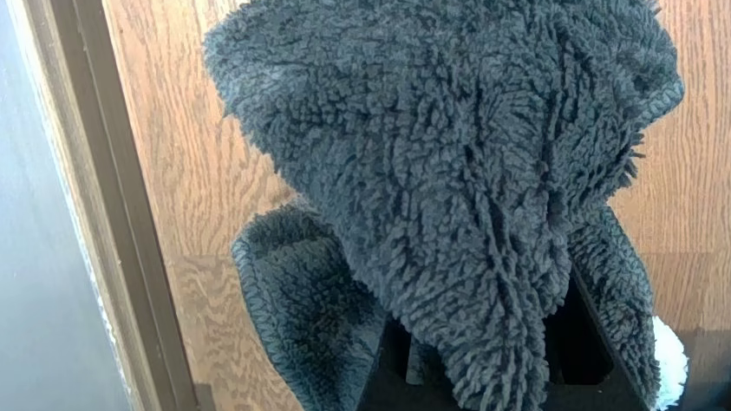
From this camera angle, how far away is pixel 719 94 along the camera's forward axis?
16.99 inches

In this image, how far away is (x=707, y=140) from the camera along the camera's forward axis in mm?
445

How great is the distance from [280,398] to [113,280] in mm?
207

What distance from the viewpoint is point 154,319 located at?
0.525m

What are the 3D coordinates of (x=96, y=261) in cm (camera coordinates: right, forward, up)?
(-20.7, 46.5, -4.4)

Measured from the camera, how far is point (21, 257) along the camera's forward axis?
404mm

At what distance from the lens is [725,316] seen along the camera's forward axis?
1.631 feet

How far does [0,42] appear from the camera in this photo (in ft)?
1.282

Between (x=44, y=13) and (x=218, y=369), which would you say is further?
(x=218, y=369)

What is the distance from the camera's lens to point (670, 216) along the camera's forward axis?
471mm

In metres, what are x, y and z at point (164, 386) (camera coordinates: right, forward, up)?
(-0.184, 0.537, -0.167)

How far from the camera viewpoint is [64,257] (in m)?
0.442

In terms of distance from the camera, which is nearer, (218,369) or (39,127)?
(39,127)

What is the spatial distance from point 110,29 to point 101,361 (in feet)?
0.864

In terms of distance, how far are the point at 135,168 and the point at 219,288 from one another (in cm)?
12.9

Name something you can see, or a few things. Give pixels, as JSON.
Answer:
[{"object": "cloth", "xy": [447, 120]}]

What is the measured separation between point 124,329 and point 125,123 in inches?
6.68
